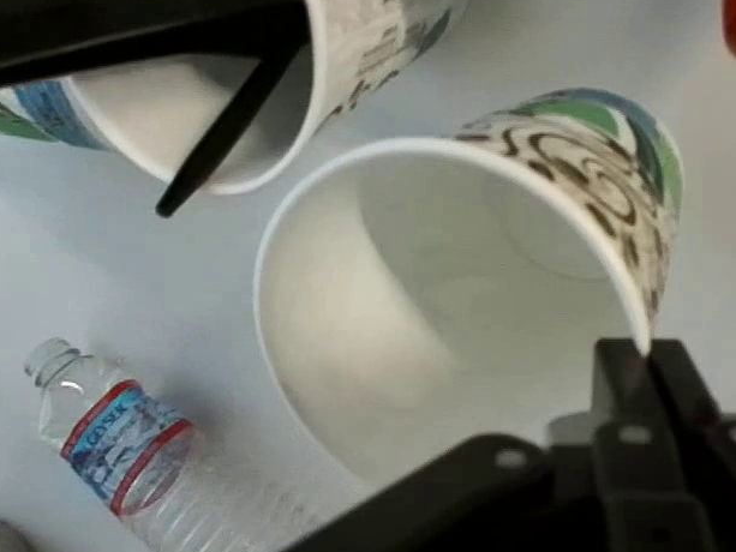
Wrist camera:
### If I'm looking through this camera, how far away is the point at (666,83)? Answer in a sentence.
The depth is 11.0 inches.

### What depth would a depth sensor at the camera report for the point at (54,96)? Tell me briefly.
Looks like 12.7 inches.

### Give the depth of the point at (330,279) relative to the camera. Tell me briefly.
Depth: 8.2 inches.

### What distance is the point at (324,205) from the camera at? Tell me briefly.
7.6 inches from the camera.

